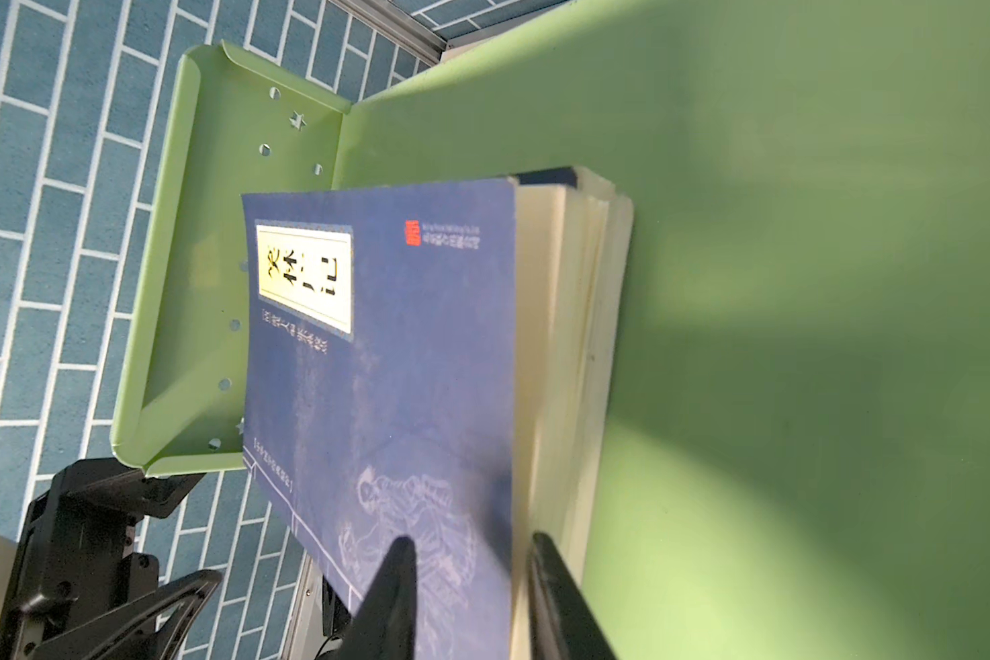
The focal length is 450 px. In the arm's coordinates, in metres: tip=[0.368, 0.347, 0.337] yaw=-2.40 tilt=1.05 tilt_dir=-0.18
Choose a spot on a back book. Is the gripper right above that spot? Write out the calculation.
Back book: at (379, 432)
Going straight down, the gripper lands at: (484, 552)
Gap right in the picture ~ -0.041 m
Gap up in the picture ~ 0.024 m
Picture right, in the arm's axes = (cos(yaw), sin(yaw)) = (cos(-2.40), sin(-2.40)) = (-0.737, -0.675)
Picture up, in the arm's axes = (-sin(yaw), cos(yaw)) = (0.675, -0.737)
Move = gap right * picture right + gap up * picture up = -0.041 * (-0.737, -0.675) + 0.024 * (0.675, -0.737) = (0.046, 0.010) m
Target = tip + move = (0.368, 0.347) + (0.046, 0.010) = (0.414, 0.357) m
Distance to move = sqrt(0.046**2 + 0.010**2) = 0.047 m
Lined up (within 0.02 m)? 0.047 >= 0.02, so no
